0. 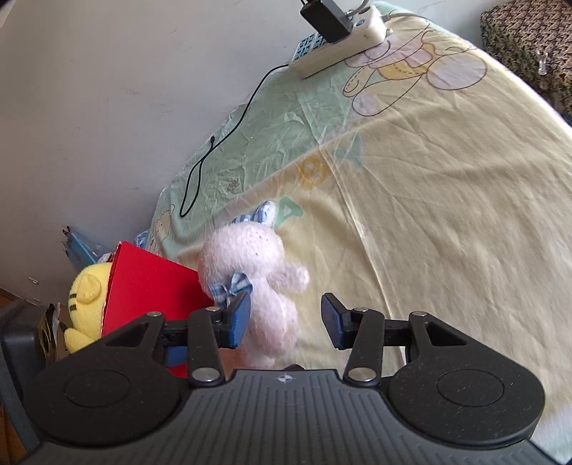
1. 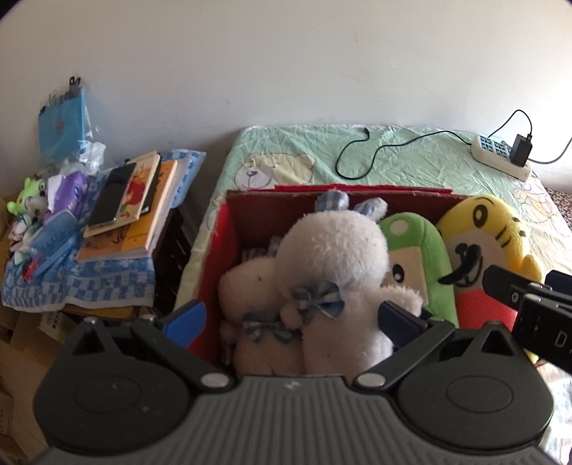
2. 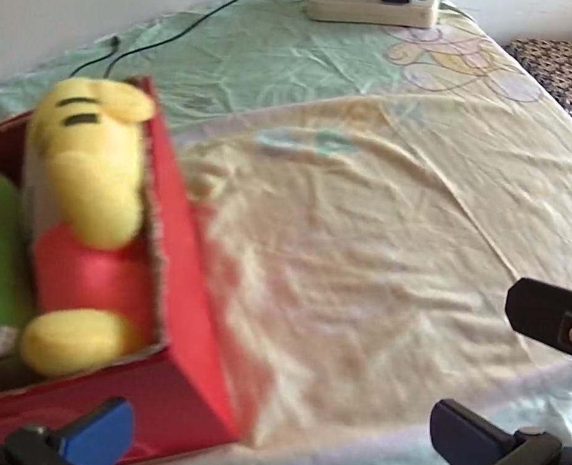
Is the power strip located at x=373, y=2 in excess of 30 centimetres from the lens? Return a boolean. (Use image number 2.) true
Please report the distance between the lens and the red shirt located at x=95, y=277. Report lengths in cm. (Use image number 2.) Its depth is about 18.4 centimetres.
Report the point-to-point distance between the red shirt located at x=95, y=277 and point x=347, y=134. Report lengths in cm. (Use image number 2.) roughly 28.5 centimetres
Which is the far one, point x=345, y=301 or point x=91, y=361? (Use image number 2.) Point x=345, y=301 sits farther back.
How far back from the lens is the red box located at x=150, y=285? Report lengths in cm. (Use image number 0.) 25.5 centimetres or so.
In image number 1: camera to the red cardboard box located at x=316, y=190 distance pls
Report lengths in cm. About 25.9 centimetres from the camera.
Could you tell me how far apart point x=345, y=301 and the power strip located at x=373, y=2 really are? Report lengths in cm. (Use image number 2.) Best guess: 40.6 centimetres.
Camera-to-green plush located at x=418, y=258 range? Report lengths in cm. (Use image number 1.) I'd estimate 18.8 centimetres.
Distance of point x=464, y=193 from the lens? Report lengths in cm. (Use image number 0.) About 15.2 centimetres.
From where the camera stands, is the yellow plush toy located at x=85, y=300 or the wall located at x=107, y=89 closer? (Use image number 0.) The nearer one is the yellow plush toy.
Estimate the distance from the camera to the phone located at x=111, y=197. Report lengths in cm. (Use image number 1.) Looks like 44.2 centimetres.
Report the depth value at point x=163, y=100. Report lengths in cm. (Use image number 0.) I'd say 51.9 centimetres.
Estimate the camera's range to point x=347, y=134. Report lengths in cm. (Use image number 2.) 41.2 centimetres.
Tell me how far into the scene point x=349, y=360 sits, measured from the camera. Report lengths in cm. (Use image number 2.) Roughly 28.1 centimetres from the viewpoint.
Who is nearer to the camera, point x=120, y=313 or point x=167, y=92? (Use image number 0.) point x=120, y=313
